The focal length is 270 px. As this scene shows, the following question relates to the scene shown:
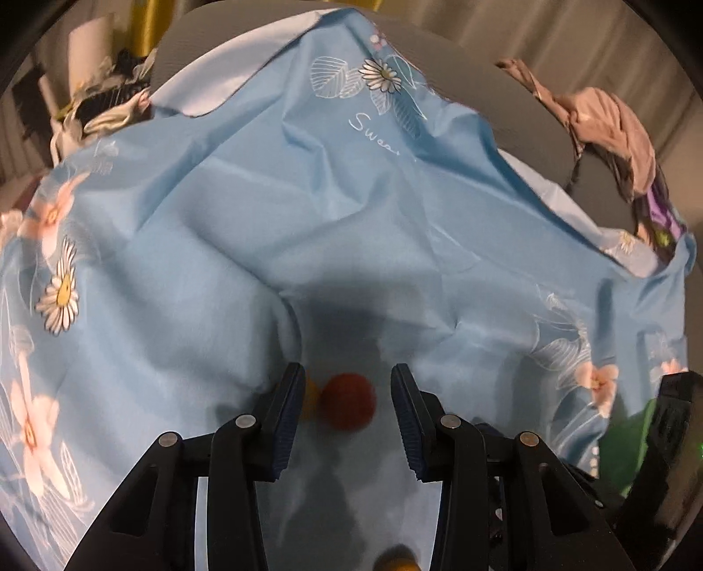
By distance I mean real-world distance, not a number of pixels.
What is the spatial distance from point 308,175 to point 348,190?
1.70 inches

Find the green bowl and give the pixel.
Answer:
(628,448)

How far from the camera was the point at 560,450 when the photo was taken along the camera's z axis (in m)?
0.159

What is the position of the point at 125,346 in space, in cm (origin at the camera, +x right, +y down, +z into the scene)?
(-11.6, 2.3, 10.3)

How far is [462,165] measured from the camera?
0.328 m

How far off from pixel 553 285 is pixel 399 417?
0.988ft

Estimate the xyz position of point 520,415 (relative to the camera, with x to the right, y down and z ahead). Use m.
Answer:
(0.136, 0.091, 0.171)

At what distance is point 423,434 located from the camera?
2.84 inches

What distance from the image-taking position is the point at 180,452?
0.197 ft

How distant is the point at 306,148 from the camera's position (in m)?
0.240

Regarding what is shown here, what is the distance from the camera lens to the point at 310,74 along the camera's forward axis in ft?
0.773

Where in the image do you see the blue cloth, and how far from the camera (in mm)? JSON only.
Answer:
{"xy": [352, 229], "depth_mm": 183}

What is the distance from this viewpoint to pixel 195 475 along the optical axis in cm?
6.2

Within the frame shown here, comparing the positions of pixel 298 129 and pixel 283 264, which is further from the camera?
pixel 298 129

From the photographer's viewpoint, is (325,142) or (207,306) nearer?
(207,306)

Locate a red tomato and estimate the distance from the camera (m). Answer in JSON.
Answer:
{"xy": [348, 406], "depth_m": 0.125}

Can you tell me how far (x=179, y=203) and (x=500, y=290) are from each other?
0.281 metres

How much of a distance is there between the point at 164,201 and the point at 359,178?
175 mm

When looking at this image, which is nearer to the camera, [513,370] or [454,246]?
[513,370]

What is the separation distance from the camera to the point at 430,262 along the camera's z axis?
0.186 metres

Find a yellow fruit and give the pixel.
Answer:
(309, 399)
